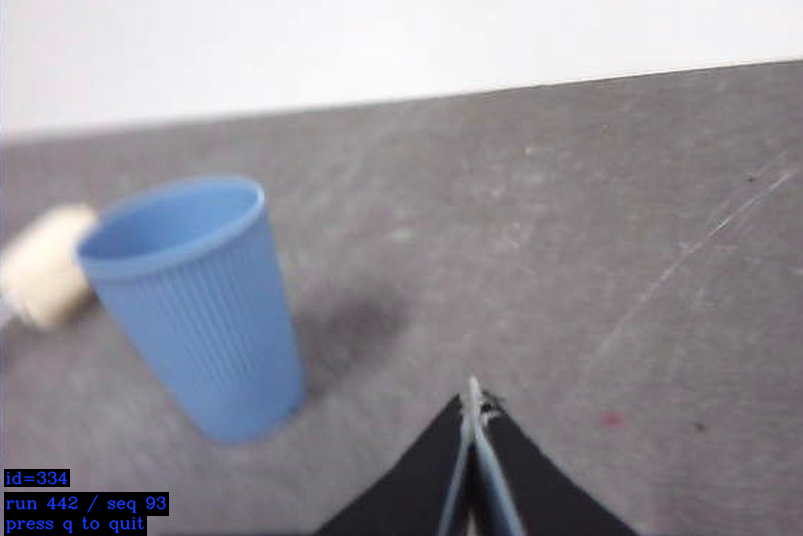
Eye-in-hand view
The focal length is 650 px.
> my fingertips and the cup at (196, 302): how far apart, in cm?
About 18.1 cm straight-line.
